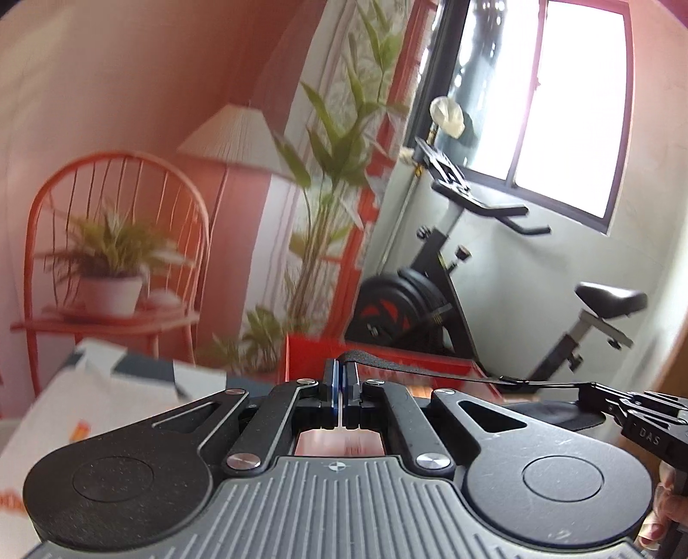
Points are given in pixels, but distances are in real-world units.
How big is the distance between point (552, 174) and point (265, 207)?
1.251 metres

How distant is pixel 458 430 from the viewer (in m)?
0.073

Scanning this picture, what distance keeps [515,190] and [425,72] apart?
84.6 cm

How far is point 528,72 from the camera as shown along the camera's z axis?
1.117 m

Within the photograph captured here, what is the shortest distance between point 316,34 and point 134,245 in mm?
614

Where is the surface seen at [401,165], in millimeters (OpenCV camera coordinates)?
(298, -593, 1409)

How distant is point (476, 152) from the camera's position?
141.0 centimetres

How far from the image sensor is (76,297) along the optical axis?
1.621 ft

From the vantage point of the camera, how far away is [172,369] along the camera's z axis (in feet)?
1.549

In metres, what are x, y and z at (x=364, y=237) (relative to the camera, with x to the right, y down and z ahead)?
(0.079, -0.162, 0.957)

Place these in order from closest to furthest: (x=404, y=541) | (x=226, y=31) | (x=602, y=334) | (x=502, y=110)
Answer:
1. (x=404, y=541)
2. (x=226, y=31)
3. (x=602, y=334)
4. (x=502, y=110)

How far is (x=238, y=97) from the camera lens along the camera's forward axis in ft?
1.781

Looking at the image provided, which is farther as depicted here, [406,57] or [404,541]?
[406,57]

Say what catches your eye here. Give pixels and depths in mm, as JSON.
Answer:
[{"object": "white patterned tablecloth", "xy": [107, 396], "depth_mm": 353}, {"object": "red strawberry box", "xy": [309, 360], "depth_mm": 443}]

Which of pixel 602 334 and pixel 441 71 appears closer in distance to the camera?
pixel 602 334

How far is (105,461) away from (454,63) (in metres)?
2.006

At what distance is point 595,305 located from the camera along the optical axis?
692mm

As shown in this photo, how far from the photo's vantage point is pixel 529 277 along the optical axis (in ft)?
3.596
